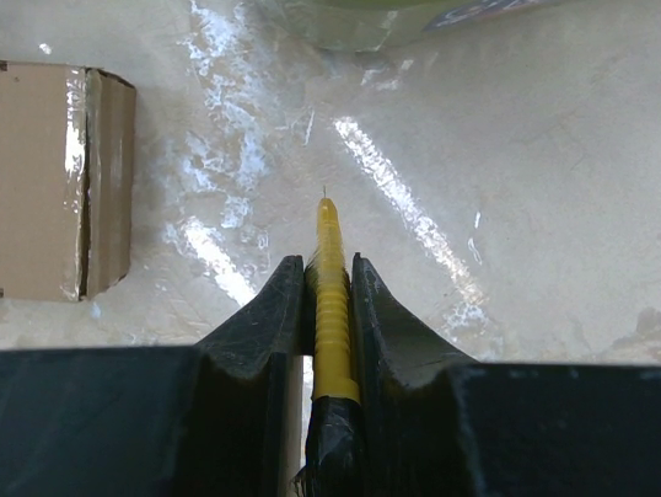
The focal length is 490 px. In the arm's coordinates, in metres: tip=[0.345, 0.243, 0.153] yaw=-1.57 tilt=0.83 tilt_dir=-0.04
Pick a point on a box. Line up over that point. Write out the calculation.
Box: pixel (32, 140)
Going straight down, the gripper lands at: (321, 227)
Error right in the image ≈ -0.134 m
Error up in the image ≈ 0.045 m
Image right, in the arm's axes = (cos(yaw), sin(yaw)) = (cos(-1.57), sin(-1.57)) = (0.001, -1.000)
Image up, in the arm's axes = (-sin(yaw), cos(yaw)) = (1.000, 0.001)
Move = error right × image right + error up × image up = -0.134 × (0.001, -1.000) + 0.045 × (1.000, 0.001) = (0.045, 0.134) m
New position = tip + move = (0.345, 0.243) + (0.045, 0.134) = (0.390, 0.377) m
Distance to move = √(0.045² + 0.134²) = 0.141 m
Already lined up (within 0.02 m)? 0.141 ≥ 0.02, so no
